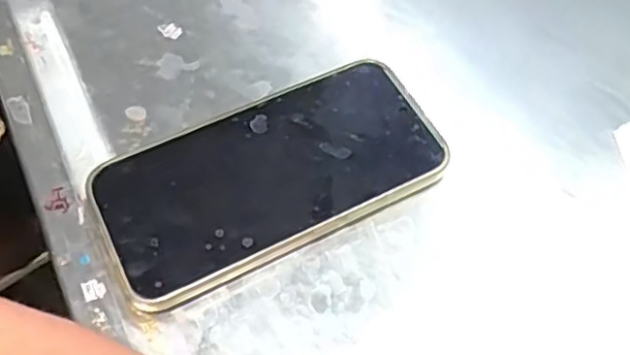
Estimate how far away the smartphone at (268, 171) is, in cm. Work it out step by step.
Opposite edges: (109, 251), (419, 107)
Actual span parallel to the image plane ≈ 16.0 cm
Apparent span = √((419 - 109)² + (251 - 107)²) = 342 px
Focal length ≈ 640 px
Depth = focal length · actual span / apparent span = 640 · 16.0 / 342 = 29.9 cm
